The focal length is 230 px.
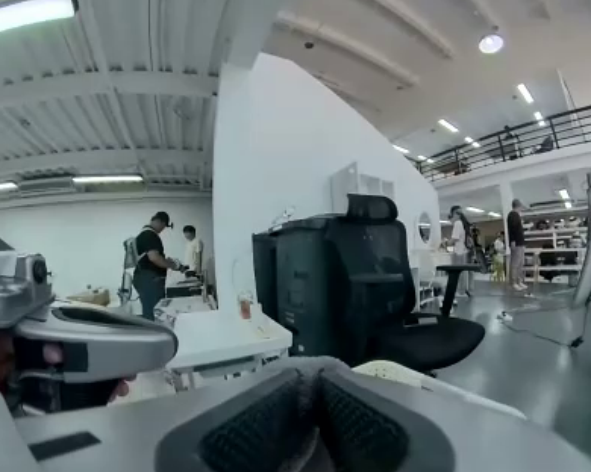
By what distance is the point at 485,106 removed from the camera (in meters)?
4.489

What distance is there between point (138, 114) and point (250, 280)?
2.554 metres

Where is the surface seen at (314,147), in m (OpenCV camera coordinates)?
(0.234, -1.150, 2.875)

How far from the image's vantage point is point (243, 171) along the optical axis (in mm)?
1630

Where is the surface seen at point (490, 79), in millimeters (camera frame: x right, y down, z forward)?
(4816, -4187, 4095)

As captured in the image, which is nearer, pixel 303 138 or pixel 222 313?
pixel 222 313

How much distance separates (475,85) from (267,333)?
24.363 feet

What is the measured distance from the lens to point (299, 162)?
272.8 cm

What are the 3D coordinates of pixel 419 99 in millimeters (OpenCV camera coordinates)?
(3571, -4183, 5790)

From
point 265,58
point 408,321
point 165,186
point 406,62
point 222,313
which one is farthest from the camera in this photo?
point 406,62

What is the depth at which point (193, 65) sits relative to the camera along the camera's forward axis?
1815mm

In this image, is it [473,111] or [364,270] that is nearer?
[364,270]

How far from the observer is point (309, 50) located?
4899 millimetres

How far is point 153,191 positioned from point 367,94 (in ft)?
21.321

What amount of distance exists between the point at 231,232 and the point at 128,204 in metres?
3.860

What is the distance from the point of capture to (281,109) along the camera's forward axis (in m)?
2.688

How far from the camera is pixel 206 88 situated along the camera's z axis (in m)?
1.939

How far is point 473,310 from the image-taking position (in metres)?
2.372

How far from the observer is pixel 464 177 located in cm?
478.5

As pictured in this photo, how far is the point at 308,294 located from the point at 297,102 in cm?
263.3

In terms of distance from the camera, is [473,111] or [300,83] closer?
[300,83]

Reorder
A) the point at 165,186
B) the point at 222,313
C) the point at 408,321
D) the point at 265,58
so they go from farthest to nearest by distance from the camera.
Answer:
the point at 165,186
the point at 265,58
the point at 222,313
the point at 408,321

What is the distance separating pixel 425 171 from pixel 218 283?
6.867m
